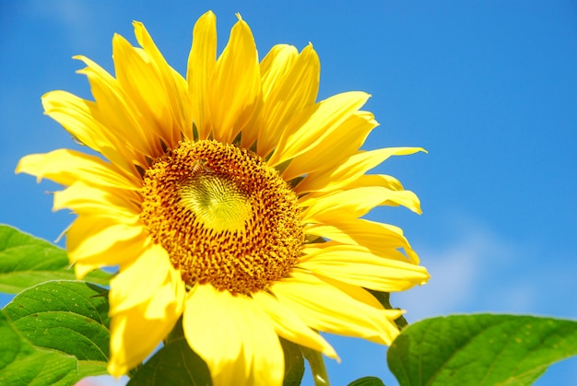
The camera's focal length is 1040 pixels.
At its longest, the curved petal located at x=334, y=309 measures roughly 71 mm.
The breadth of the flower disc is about 103 mm.
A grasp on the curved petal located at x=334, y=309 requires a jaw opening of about 23 mm.
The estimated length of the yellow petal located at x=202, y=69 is 74 mm.
